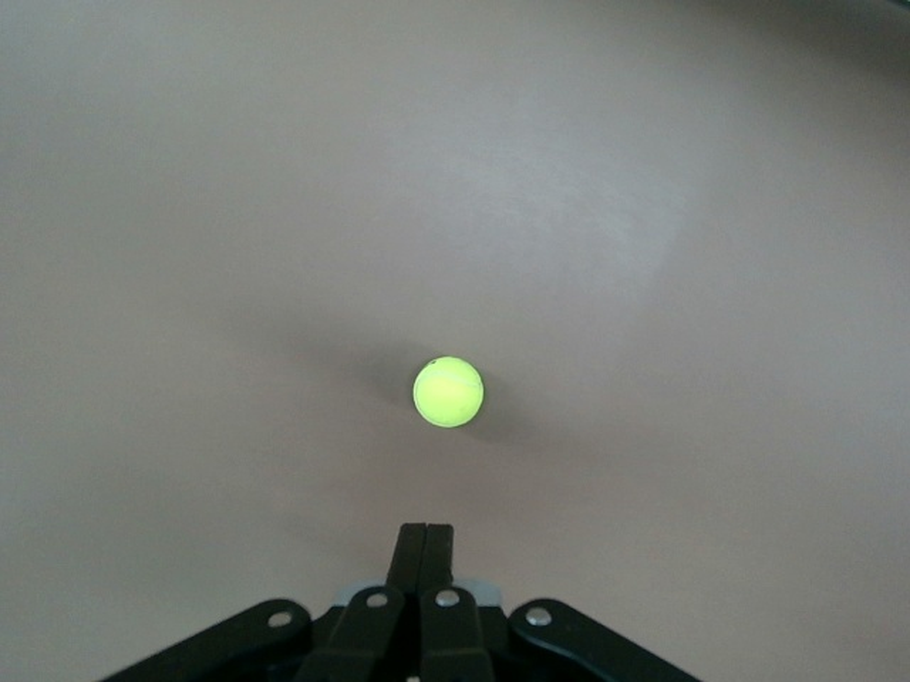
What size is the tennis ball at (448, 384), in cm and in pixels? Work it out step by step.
True size ≈ 6.4 cm
Endpoints: (448, 357), (448, 426)
Apparent size = 426 − 357 = 69 px
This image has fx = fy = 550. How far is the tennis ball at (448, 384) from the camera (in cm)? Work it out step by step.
Distance from the camera = focal length × true size ÷ apparent size = 550 × 6.4 ÷ 69 = 51.0 cm
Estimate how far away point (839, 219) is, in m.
0.496
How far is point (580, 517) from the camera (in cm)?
54.2
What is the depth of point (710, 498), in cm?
53.4
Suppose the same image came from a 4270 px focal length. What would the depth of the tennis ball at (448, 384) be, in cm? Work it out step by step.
Distance from the camera = focal length × true size ÷ apparent size = 4270 × 6.4 ÷ 69 = 396.1 cm
